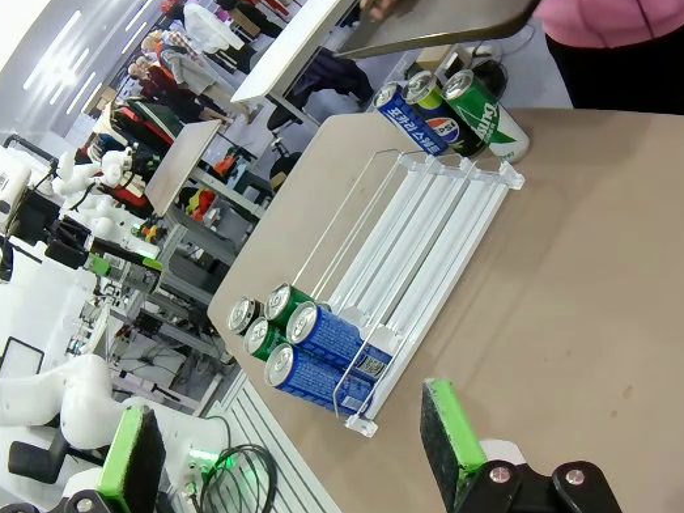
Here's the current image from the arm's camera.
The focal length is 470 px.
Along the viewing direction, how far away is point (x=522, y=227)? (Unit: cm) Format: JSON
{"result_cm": 54.4}
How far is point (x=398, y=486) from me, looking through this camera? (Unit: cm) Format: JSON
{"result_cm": 48.7}
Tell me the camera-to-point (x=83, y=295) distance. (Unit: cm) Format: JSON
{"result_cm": 266.3}
